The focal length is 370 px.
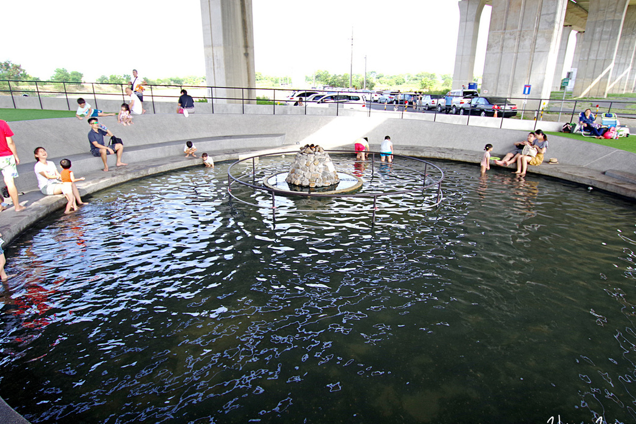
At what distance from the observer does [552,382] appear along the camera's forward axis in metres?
4.64

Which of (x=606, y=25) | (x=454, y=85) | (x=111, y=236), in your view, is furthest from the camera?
(x=454, y=85)

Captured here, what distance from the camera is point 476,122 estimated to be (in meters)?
21.7

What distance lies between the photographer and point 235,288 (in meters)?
6.42

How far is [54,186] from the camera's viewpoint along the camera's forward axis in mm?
9569

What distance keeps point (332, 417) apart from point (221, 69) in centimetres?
2467

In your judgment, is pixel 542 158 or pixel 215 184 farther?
pixel 542 158

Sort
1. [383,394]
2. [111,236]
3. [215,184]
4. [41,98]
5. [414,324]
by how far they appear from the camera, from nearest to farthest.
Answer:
1. [383,394]
2. [414,324]
3. [111,236]
4. [215,184]
5. [41,98]

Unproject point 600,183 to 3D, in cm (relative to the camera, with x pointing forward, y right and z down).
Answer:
(1291, 946, -95)

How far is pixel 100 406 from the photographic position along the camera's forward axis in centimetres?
406

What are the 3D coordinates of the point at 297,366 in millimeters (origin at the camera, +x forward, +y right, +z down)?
(4727, -270, 1949)

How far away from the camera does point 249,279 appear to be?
6718mm

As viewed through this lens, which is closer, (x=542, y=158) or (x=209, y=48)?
(x=542, y=158)

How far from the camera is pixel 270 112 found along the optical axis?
23555 millimetres

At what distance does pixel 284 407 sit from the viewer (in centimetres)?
413

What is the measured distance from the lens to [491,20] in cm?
2732

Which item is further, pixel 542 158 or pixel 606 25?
pixel 606 25

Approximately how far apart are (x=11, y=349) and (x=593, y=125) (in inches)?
885

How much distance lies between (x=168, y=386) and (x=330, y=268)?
3.61 m

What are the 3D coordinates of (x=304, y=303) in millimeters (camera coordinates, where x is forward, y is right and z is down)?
(6057, -219, 1478)

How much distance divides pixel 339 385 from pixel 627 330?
14.5 ft

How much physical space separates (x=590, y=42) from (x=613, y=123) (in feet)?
107

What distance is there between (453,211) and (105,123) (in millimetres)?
14024
